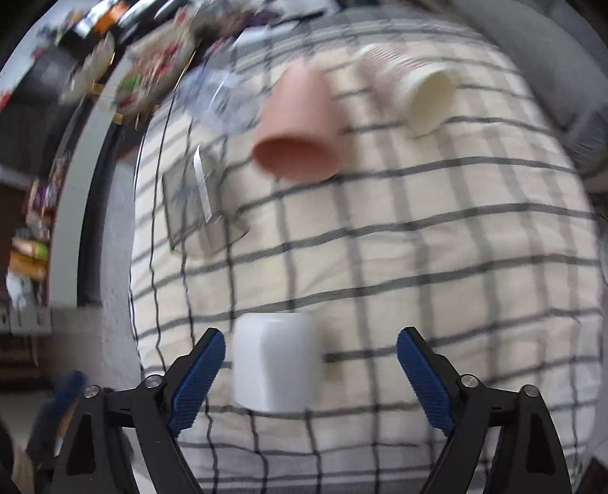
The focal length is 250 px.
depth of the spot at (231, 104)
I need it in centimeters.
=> 21.8 centimeters
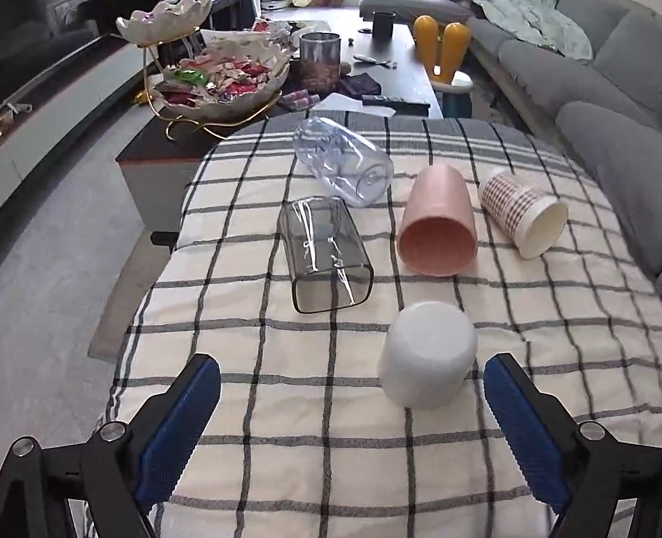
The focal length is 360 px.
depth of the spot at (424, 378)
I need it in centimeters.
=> 22.2 centimeters
